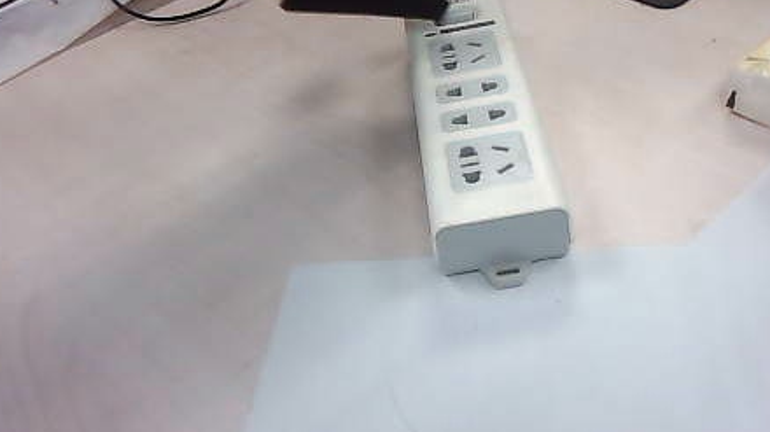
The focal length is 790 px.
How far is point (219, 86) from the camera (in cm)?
47.6
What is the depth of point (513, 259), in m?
0.332
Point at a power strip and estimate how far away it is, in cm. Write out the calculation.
Location: (494, 196)
Edge pixels: (423, 157), (536, 120)
Apparent size = √((536 - 423)² + (157 - 120)²) = 119 px
Actual size ≈ 5.3 cm
Distance = focal length · actual size / apparent size = 790 · 5.3 / 119 = 35.2 cm
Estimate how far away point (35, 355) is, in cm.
33.9
